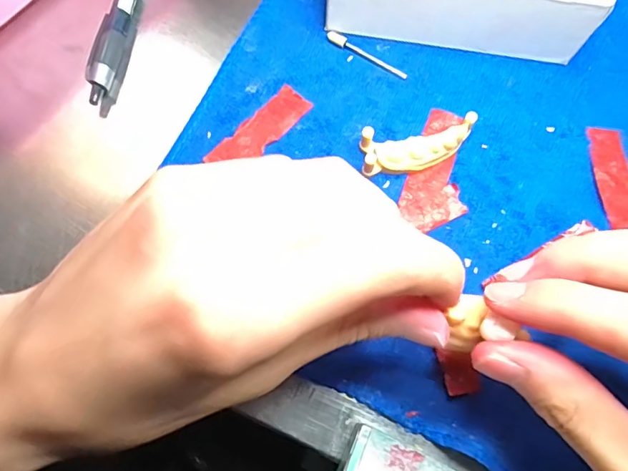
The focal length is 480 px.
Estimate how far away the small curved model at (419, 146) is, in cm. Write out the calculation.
Opposite edges: (359, 148), (470, 133)
Real span ≈ 5.4 cm
Span in pixels = √((470 - 359)² + (148 - 133)²) = 112 px
Distance = focal length · real span / span in pixels = 480 · 5.4 / 112 = 23.1 cm
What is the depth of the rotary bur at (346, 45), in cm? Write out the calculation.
Opposite edges: (326, 34), (407, 74)
Real span ≈ 4.8 cm
Span in pixels = √((407 - 326)² + (74 - 34)²) = 90 px
Distance = focal length · real span / span in pixels = 480 · 4.8 / 90 = 25.6 cm
